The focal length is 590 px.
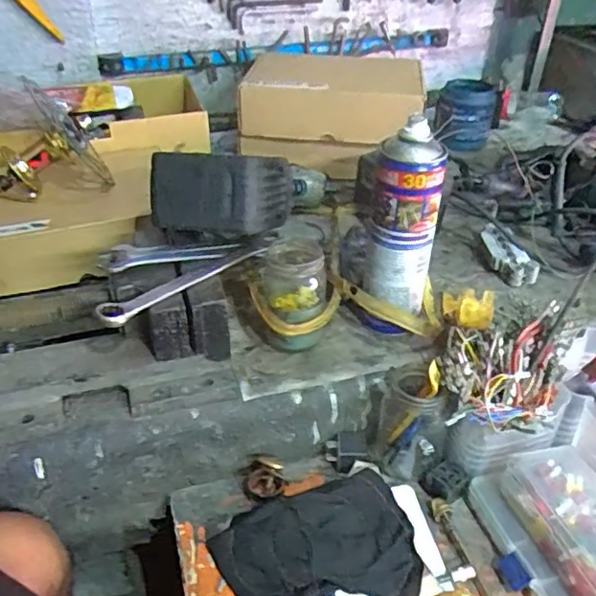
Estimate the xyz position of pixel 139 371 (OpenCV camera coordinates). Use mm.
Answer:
(-146, 68, 545)

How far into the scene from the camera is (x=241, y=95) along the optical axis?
882 millimetres

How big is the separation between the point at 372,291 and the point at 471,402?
15.3cm

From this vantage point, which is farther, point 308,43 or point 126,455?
point 308,43

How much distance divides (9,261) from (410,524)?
1.642 feet

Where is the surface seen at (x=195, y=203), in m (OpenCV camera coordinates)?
(-0.096, -0.089, 0.556)

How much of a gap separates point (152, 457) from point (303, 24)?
2.671 ft

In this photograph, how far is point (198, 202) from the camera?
553mm

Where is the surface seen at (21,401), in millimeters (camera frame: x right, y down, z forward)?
(-242, 90, 518)

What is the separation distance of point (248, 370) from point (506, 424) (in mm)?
244

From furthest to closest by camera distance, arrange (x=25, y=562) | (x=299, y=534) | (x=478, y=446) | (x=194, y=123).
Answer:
1. (x=194, y=123)
2. (x=478, y=446)
3. (x=299, y=534)
4. (x=25, y=562)

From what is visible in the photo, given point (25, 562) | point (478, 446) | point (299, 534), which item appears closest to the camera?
point (25, 562)

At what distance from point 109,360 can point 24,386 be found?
74mm

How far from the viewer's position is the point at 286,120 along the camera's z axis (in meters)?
0.92

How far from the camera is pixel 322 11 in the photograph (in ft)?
3.40

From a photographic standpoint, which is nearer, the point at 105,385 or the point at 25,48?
the point at 105,385

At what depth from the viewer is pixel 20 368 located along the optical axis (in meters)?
0.54

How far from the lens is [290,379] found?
0.58 metres

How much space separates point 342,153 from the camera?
2.989ft

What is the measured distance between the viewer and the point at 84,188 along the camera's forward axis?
0.76m

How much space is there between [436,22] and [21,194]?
2.647ft

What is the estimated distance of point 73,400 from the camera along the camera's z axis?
0.53 metres

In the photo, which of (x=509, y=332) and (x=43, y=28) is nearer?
(x=509, y=332)
